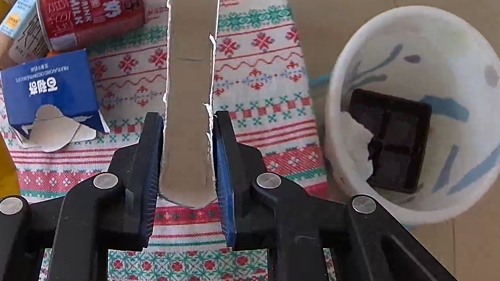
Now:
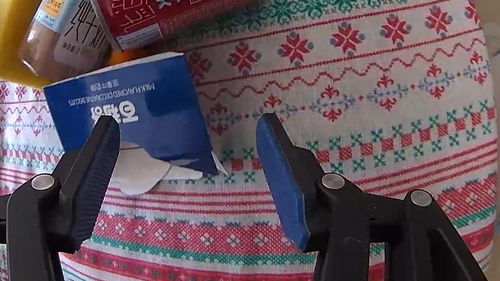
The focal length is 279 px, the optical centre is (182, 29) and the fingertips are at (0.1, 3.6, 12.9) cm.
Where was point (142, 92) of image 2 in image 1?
[61, 71]
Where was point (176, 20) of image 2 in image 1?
[85, 33]
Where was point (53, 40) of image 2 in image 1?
[10, 43]
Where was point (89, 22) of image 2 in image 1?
[34, 35]
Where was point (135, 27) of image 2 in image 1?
[61, 33]
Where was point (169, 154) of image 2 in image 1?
[73, 112]
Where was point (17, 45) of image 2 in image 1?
out of view
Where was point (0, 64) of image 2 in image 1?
out of view
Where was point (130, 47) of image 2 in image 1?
[58, 48]
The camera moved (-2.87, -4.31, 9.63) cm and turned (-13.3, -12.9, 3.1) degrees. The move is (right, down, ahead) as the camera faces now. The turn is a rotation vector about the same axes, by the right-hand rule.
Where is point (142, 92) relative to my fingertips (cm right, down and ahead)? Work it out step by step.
Match in image 1: (61, 71)
Lens distortion: small
With the camera's turn undone = (61, 71) rotated by (13.3, 12.9, -3.1) degrees = (132, 9)
Disparity in y = 9 − 92 = -83 px
Pixels from centre = 9 − 29 = -20 px
Depth = (focal length × move down − pixels from centre × move ahead) ÷ disparity = (279 × (-4.31) − (-20) × 9.63) ÷ (-83) = (-1202.49 − (-192.6)) ÷ (-83) = -1009.89 ÷ (-83) = 12.2 cm
Right of the camera = (x − centre x) × depth ÷ focal length = (142 − 182) × 12.2 ÷ 279 = -1.7 cm
Down from the camera = (y − centre y) × depth ÷ focal length = (92 − 29) × 12.2 ÷ 279 = 2.8 cm
From the fingertips = (right, down, depth) − fingertips = (-1.7, 2.8, 12.2) − (0.1, 3.6, 12.9) = (-1.8, -0.8, -0.7) cm
Would the fingertips close on that exact spot? yes
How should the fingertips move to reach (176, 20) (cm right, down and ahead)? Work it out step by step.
Match in image 1: (85, 33)
Lens distortion: small
With the camera's turn undone = (85, 33) rotated by (13.3, 12.9, -3.1) degrees = (149, -28)
Disparity in y = -28 − 20 = -48 px
Pixels from centre = -28 − 29 = -57 px
Depth = (focal length × move down − pixels from centre × move ahead) ÷ disparity = (279 × (-4.31) − (-57) × 9.63) ÷ (-48) = (-1202.49 − (-548.91)) ÷ (-48) = -653.58 ÷ (-48) = 13.6 cm
Right of the camera = (x − centre x) × depth ÷ focal length = (176 − 182) × 13.6 ÷ 279 = -0.3 cm
Down from the camera = (y − centre y) × depth ÷ focal length = (20 − 29) × 13.6 ÷ 279 = -0.4 cm
From the fingertips = (right, down, depth) − fingertips = (-0.3, -0.4, 13.6) − (0.1, 3.6, 12.9) = (-0.4, -4.0, 0.7) cm
Would the fingertips close on that exact spot? no
